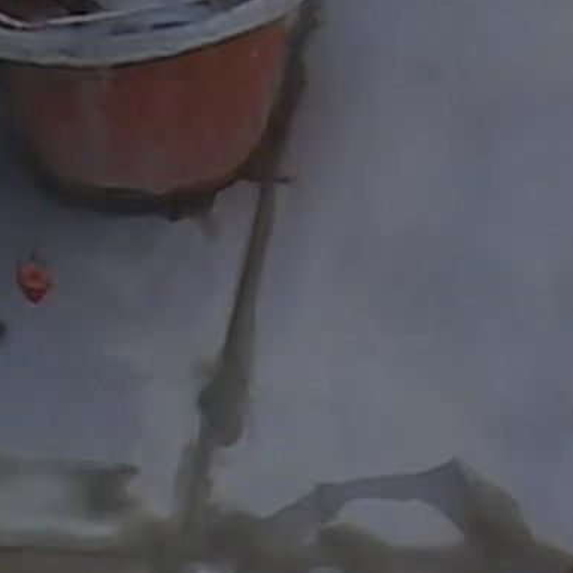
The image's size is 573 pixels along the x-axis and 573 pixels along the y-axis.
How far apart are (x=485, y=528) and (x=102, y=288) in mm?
275

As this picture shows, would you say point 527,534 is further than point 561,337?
No

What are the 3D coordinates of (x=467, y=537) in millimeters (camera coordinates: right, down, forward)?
(91, 125, 566)

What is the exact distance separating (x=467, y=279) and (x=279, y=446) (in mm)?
173

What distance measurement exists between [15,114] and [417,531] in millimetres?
328

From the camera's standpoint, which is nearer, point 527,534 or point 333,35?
point 527,534

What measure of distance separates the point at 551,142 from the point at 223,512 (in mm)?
371

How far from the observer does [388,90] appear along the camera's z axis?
82.9cm

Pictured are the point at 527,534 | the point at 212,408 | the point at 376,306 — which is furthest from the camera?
the point at 376,306

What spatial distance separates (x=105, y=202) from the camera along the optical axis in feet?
2.364

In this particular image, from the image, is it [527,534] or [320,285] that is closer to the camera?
[527,534]

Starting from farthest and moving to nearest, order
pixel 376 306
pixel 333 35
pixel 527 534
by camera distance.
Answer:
1. pixel 333 35
2. pixel 376 306
3. pixel 527 534

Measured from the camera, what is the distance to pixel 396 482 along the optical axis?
594mm

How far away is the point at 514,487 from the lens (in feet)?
1.904

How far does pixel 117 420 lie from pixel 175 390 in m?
0.035

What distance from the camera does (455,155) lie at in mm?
778

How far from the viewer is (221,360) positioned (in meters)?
0.656

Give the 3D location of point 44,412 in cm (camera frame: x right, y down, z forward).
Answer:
(-13.2, 6.8, 64.0)

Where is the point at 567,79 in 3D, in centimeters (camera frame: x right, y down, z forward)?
(21.8, -16.0, 84.0)

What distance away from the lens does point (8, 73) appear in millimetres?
634

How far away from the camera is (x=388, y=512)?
0.581 meters

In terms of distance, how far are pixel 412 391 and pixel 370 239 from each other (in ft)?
0.415

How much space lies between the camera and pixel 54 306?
686 millimetres
